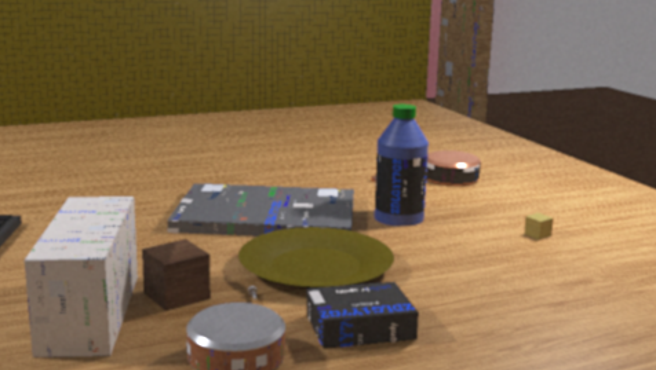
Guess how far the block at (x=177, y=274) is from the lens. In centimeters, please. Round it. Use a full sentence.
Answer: Measured from the camera, the block at (x=177, y=274) is 80 cm away.
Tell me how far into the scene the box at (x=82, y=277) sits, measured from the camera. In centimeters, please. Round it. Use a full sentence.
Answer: The box at (x=82, y=277) is at a depth of 69 cm.
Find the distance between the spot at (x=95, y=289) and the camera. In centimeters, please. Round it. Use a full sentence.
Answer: From where the picture was taken, the spot at (x=95, y=289) is about 69 cm away.
